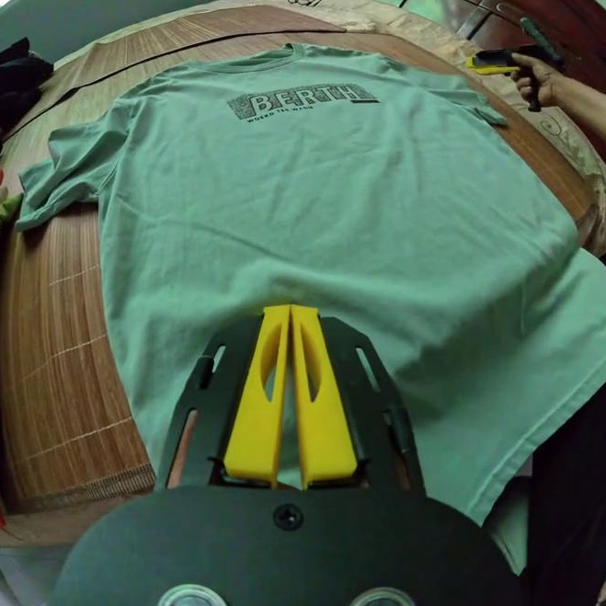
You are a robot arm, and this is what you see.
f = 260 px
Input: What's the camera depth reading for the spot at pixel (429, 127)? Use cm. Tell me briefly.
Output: About 29.5 cm from the camera.
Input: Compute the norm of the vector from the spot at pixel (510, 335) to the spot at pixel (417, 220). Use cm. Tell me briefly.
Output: Estimated: 14.1 cm.
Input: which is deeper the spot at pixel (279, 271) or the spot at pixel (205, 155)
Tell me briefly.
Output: Probably the spot at pixel (205, 155).
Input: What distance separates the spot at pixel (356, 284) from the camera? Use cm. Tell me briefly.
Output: Roughly 19.2 cm from the viewpoint.
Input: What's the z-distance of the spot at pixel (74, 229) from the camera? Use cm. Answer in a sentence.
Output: It's about 19.7 cm away.
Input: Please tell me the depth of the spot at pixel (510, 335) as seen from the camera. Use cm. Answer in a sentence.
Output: It's 20.0 cm away.
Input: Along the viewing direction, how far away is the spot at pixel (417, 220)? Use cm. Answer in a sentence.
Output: It's roughly 22.3 cm from the lens.
